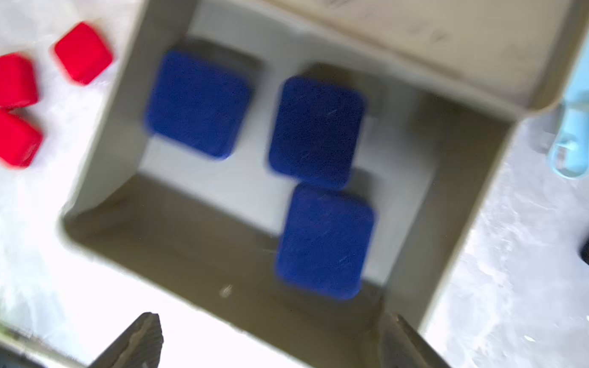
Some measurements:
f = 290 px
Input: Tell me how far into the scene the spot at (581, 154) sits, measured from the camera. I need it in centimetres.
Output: approximately 32.1 cm
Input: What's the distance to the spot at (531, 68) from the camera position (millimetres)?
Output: approximately 134 mm
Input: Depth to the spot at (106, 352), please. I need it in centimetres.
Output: approximately 7.4 cm
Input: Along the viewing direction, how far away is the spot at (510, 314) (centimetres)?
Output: approximately 36.0 cm
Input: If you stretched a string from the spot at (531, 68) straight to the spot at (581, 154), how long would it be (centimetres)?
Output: approximately 26.3 cm
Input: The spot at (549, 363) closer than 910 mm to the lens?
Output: yep
